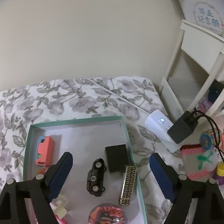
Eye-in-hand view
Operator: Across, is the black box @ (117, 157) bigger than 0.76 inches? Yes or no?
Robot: Yes.
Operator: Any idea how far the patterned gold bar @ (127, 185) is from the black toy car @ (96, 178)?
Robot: Around 2.3 inches.
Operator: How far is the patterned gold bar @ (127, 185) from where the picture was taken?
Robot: Around 7.2 inches.
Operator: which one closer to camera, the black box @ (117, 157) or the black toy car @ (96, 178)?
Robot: The black toy car.
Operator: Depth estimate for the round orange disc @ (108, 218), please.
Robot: Around 5.8 inches.
